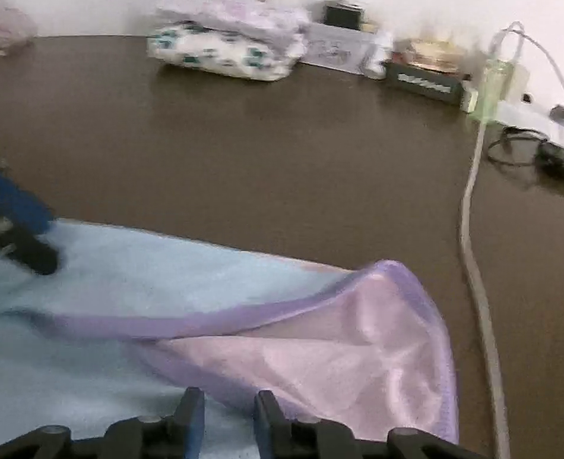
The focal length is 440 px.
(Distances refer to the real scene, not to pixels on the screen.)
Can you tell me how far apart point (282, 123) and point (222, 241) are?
0.647ft

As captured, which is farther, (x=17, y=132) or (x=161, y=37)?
(x=161, y=37)

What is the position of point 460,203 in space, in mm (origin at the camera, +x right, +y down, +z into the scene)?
(147, -25, 346)

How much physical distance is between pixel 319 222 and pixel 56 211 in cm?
17.2

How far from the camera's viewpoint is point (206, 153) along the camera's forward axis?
350mm

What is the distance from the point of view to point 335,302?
0.721 ft

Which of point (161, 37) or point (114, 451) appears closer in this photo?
point (114, 451)

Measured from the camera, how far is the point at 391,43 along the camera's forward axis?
0.613 m

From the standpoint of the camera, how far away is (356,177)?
350 mm

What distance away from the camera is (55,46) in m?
0.665

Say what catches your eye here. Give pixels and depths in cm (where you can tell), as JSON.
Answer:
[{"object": "pale cable", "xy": [473, 272]}, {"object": "brown desk", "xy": [262, 160], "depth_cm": 35.1}, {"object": "light blue garment", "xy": [6, 332], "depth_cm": 17.6}]

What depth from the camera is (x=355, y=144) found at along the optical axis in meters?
0.406

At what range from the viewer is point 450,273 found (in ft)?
0.875

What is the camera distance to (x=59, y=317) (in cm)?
18.4

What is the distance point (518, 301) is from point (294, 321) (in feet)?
0.506

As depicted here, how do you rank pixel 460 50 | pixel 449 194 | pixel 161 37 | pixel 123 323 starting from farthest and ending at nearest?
pixel 460 50 > pixel 161 37 > pixel 449 194 > pixel 123 323

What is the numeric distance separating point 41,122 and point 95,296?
0.887ft

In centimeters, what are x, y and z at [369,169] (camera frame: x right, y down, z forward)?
(7.3, -5.1, 36.5)
